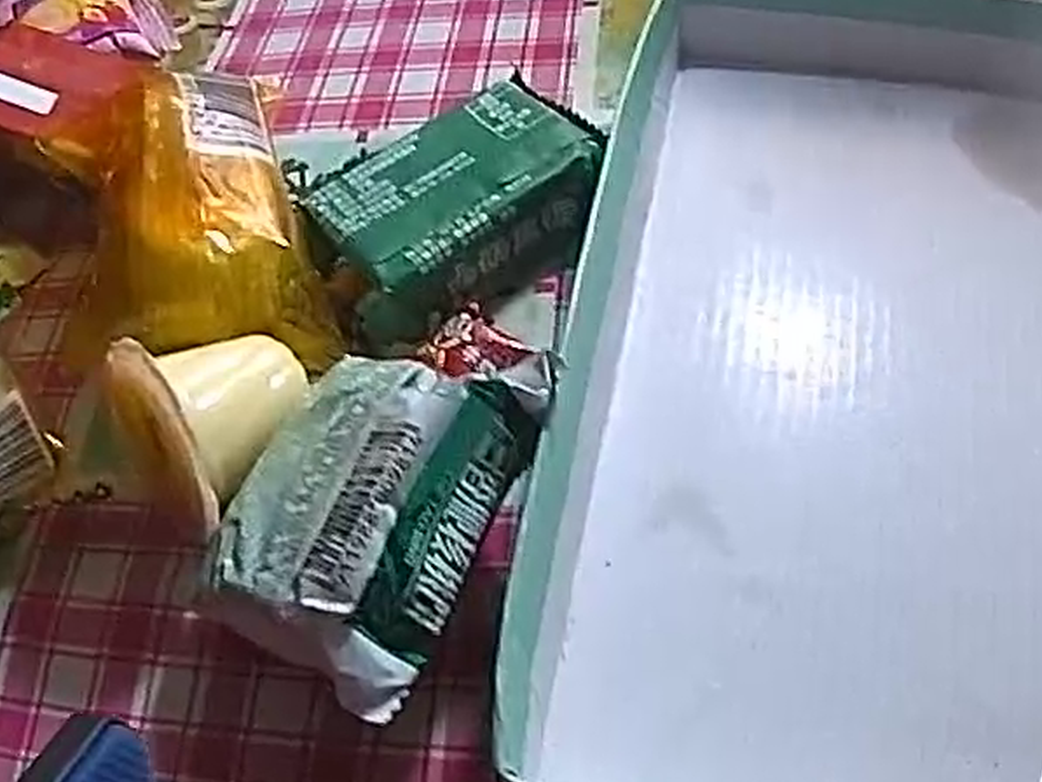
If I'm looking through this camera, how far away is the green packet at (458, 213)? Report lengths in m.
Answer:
0.251 m
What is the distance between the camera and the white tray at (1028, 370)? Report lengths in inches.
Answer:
9.4 in
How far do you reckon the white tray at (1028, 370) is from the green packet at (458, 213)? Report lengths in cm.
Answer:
14.1 cm
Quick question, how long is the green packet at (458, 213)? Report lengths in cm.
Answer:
7.6 cm
